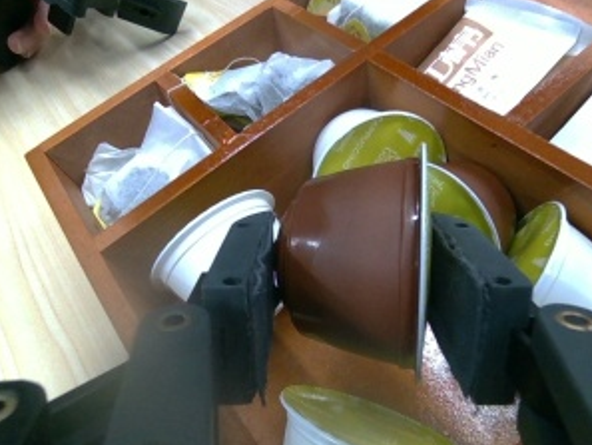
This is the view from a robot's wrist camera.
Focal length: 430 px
Is the surface at (x=363, y=68) more distant from the camera than 100 mm?
yes
Is the surface at (x=246, y=204) more distant from the camera than 60 mm?
yes
Is the surface at (x=437, y=106) more distant from the camera than 68 mm?
yes
Is the surface at (x=439, y=22) more distant from the camera than 300 mm?
no
Is the surface at (x=140, y=428) more distant from the camera than 20 mm?
yes
Is the surface at (x=188, y=218) more distant from the camera than 80 mm?
yes
